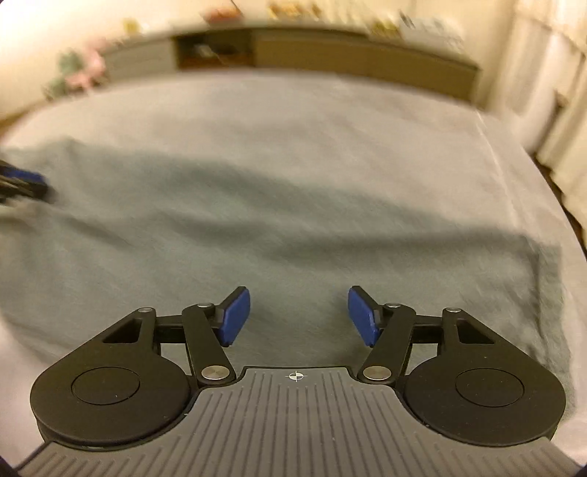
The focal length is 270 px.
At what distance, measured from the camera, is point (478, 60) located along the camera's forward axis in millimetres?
1149

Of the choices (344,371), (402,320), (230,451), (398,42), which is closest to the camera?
(230,451)

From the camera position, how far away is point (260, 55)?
1131mm

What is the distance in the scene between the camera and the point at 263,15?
3.911ft

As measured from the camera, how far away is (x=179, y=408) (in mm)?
47

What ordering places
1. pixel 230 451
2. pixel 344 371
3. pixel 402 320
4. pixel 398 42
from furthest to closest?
pixel 398 42, pixel 402 320, pixel 344 371, pixel 230 451

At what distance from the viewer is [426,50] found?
1106 millimetres

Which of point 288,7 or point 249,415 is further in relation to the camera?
point 288,7

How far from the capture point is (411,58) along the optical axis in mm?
1044

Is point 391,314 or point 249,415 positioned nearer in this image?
point 249,415

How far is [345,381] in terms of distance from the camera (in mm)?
59

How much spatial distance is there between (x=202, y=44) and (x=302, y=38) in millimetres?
652

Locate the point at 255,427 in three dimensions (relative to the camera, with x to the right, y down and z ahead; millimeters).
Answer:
(-9, 38, 46)

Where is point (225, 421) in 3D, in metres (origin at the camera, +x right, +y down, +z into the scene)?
(-0.015, 0.038, 0.046)

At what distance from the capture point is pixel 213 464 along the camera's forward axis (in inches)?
1.37

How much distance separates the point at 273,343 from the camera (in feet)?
0.498

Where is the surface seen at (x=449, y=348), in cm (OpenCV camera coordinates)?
(4.3, 3.2, 6.6)

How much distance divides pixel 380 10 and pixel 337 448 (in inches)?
68.16

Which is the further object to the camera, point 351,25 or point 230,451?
point 351,25

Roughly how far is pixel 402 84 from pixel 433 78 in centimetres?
17.3

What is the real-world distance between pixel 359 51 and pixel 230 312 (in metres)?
1.376

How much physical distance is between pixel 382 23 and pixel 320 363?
66.27 inches
